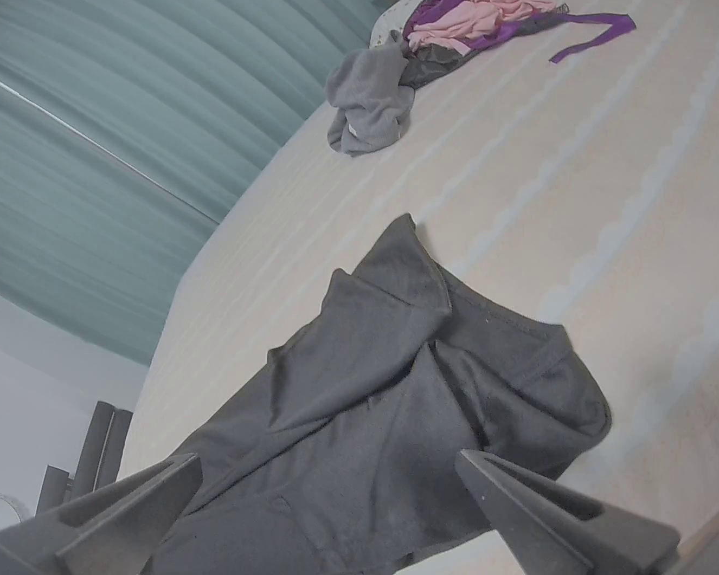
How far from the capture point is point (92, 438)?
1.305 m

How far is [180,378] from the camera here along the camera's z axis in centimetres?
53.7

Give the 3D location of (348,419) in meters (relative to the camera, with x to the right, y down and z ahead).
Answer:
(-0.006, 0.093, 0.186)

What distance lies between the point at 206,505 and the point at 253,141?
5.388 feet

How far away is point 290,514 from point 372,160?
0.446 m

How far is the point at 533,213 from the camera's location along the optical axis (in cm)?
19.1

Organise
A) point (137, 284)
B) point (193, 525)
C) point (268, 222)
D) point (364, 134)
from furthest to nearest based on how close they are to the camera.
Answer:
point (137, 284), point (268, 222), point (364, 134), point (193, 525)

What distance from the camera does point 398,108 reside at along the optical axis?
16.03 inches

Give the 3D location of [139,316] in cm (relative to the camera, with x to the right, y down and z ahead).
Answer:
(-175.1, 19.3, 182.3)

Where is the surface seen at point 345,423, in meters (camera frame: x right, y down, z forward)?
(-0.008, 0.096, 0.185)

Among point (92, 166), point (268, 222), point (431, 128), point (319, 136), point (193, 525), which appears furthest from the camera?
point (92, 166)

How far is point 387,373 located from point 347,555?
11.8cm

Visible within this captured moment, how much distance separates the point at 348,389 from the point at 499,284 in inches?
5.01

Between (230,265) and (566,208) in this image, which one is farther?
(230,265)

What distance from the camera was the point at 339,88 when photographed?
0.430 m

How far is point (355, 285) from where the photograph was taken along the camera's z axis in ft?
0.828

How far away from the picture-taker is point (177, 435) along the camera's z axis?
15.88 inches

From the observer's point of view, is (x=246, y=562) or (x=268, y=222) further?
(x=268, y=222)

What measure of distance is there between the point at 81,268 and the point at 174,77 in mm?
1462

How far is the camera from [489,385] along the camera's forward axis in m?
0.138

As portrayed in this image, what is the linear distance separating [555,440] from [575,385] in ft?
0.093

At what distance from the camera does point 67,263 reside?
53.90 inches

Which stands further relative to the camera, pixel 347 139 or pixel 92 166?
pixel 92 166
